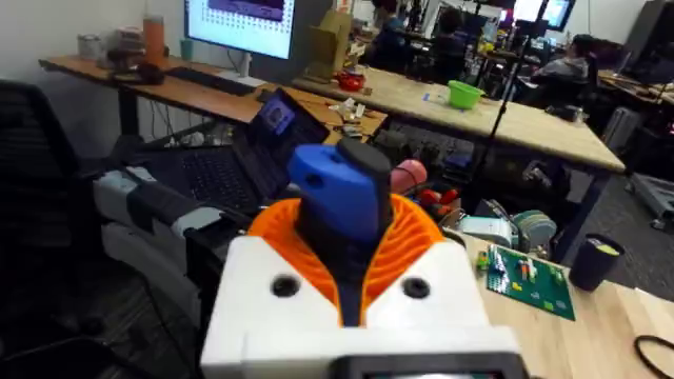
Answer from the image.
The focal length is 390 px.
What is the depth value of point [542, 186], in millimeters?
2458mm
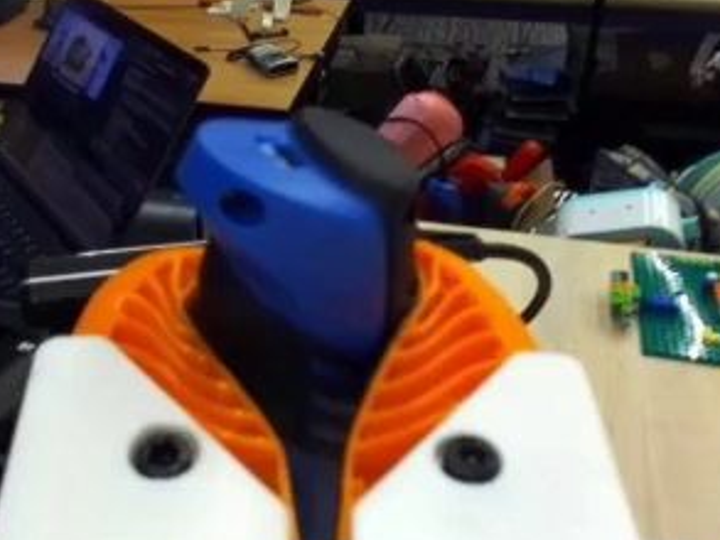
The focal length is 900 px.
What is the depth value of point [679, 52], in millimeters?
2642mm
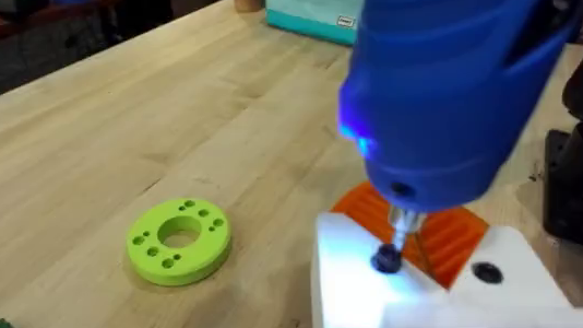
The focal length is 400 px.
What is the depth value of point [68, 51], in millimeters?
2368mm
